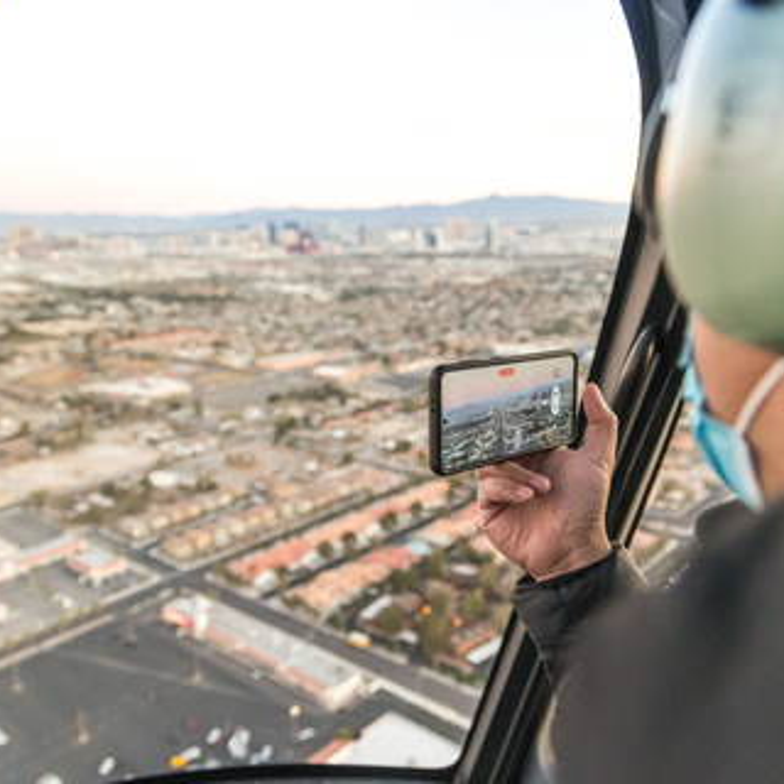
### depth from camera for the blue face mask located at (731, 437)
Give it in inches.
17.9

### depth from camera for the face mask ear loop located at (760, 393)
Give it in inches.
16.5

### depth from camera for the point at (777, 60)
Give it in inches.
14.6

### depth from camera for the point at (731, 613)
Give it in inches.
13.5

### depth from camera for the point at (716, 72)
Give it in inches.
15.3

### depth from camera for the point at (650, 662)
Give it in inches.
14.2

